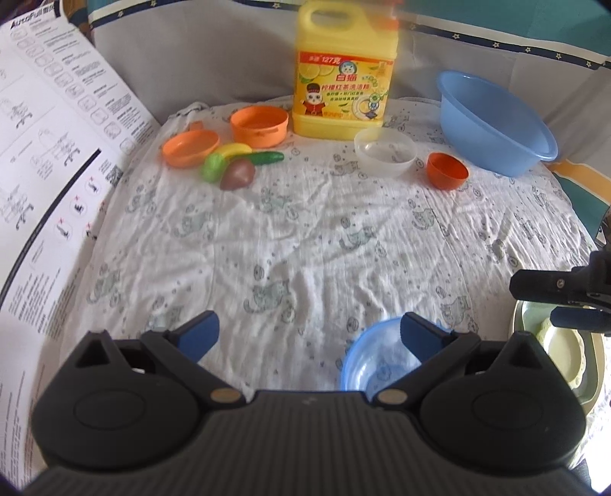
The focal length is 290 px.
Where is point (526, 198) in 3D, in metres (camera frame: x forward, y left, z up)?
(0.390, -0.388, 0.083)

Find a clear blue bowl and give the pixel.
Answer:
(375, 363)

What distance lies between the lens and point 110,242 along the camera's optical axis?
0.298 m

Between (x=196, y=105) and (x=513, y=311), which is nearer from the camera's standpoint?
(x=513, y=311)

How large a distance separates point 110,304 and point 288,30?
53.4cm

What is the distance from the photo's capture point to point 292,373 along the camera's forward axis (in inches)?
8.60

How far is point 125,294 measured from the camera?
254 millimetres

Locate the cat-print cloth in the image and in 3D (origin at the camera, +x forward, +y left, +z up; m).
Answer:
(306, 237), at (0.310, 0.002, 0.009)

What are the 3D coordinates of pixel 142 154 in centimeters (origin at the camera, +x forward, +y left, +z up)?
(43.9, 30.5, 16.8)

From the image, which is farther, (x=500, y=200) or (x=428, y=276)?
(x=500, y=200)

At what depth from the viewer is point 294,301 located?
0.858 ft

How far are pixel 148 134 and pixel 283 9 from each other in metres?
0.389

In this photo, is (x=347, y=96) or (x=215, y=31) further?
(x=215, y=31)

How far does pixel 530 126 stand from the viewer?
1.392 ft

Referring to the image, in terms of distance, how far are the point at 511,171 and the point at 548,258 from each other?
7.07 inches

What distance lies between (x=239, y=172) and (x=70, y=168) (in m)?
0.289

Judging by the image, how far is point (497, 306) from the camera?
0.262m

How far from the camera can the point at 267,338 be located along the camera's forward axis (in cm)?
23.7

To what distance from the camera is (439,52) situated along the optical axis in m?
0.447
